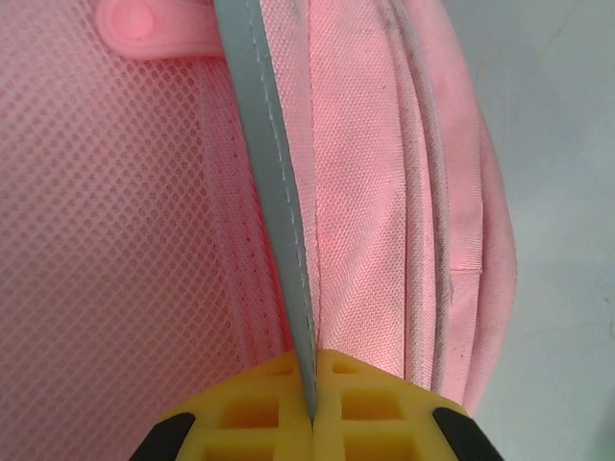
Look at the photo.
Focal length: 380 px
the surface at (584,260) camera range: 30.9 cm
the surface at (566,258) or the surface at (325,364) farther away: the surface at (566,258)
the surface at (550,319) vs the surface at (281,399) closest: the surface at (281,399)
